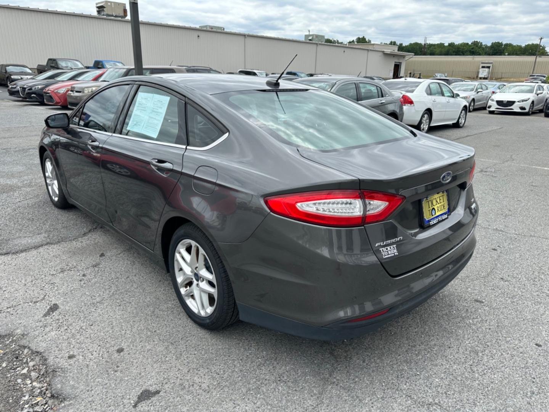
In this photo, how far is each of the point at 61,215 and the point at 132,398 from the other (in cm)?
319

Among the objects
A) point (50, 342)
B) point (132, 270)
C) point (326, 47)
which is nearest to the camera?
point (50, 342)

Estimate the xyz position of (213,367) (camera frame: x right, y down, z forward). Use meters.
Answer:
(-0.35, 0.93, 2.42)

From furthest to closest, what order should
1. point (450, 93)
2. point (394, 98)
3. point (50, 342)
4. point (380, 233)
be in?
point (450, 93) → point (394, 98) → point (50, 342) → point (380, 233)

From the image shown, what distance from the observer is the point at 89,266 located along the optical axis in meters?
3.59

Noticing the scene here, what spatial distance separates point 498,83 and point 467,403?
2626cm

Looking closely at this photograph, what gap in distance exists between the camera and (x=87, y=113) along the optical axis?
3.96 metres

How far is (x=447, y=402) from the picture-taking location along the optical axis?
2.16 m

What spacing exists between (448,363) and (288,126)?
5.60 feet

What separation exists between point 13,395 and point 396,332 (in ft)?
7.36

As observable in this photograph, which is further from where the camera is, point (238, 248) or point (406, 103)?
point (406, 103)

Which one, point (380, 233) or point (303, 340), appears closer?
point (380, 233)

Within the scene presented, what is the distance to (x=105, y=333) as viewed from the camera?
2.71m

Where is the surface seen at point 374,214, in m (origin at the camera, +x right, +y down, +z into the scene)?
(0.49, 0.04, 2.03)

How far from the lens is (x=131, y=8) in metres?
9.98

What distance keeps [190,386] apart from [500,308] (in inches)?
88.2

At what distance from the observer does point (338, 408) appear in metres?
2.13

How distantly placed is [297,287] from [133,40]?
10384 millimetres

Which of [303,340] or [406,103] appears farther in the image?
[406,103]

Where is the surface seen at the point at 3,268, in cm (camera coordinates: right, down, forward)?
(-228, 53, 352)

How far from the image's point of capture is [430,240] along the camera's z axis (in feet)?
7.59

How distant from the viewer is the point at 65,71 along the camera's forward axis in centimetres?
1847

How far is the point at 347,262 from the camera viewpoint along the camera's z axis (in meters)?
2.00
